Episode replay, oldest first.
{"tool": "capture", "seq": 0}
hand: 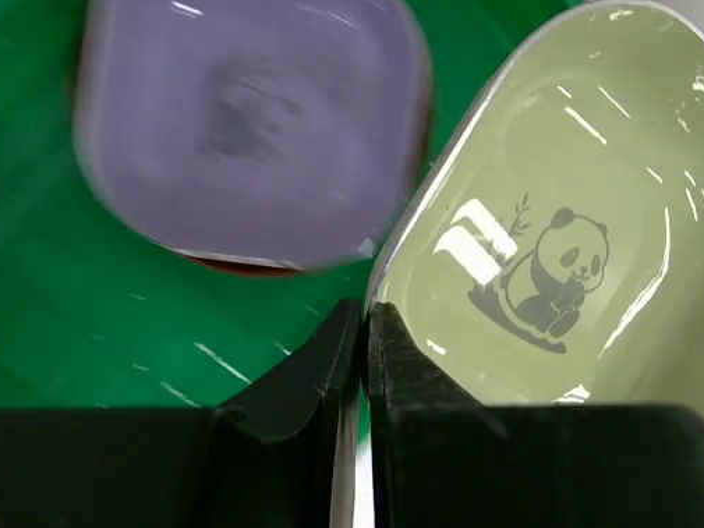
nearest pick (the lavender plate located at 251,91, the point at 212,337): The lavender plate located at 251,91.
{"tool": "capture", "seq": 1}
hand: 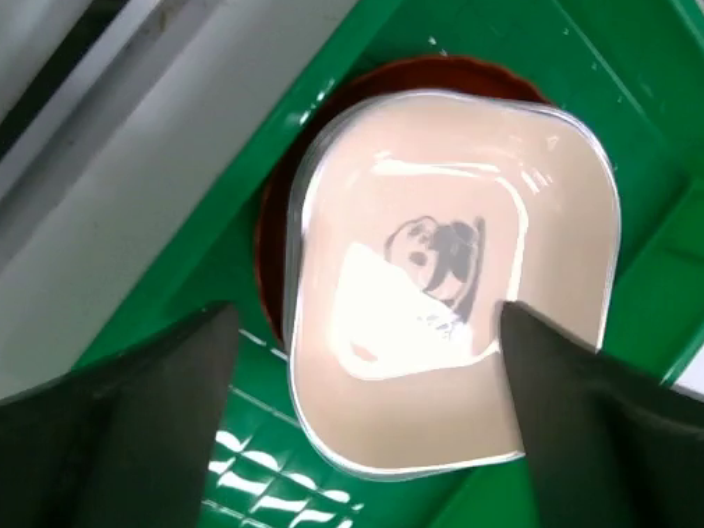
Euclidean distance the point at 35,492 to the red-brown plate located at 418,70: 21.5 centimetres.
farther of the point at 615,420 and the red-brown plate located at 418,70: The red-brown plate located at 418,70.
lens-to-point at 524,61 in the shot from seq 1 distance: 26.8 centimetres.
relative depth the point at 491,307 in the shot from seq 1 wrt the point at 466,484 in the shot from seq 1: -8.0 centimetres.
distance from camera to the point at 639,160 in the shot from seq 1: 30.4 centimetres.
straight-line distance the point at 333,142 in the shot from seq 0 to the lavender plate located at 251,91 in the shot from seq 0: 4.3 centimetres.
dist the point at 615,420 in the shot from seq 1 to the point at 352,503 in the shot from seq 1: 26.7 centimetres.
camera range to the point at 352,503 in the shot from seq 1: 31.1 centimetres.
